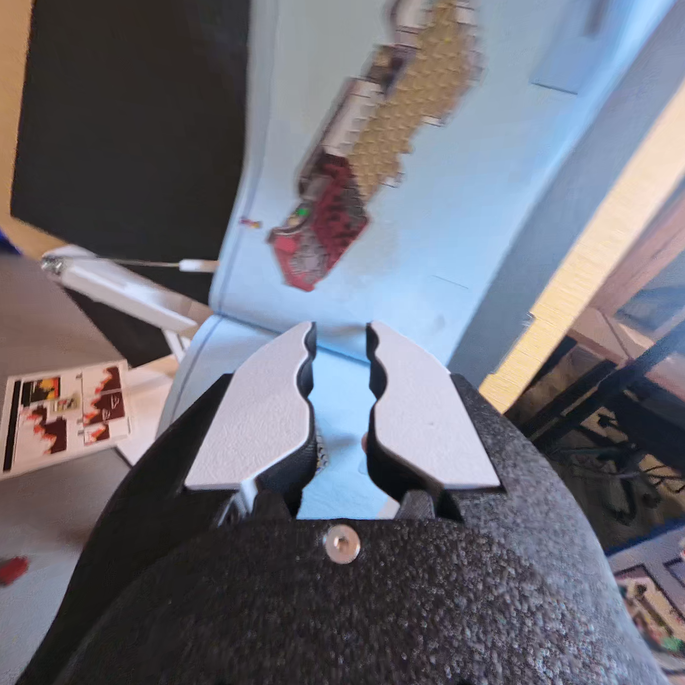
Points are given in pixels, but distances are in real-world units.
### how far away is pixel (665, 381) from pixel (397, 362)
1453 mm

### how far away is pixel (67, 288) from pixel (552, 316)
499 mm

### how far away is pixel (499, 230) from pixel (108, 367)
357 mm

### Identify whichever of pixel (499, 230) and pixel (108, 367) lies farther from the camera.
pixel (108, 367)

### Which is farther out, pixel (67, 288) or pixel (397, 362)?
pixel (67, 288)

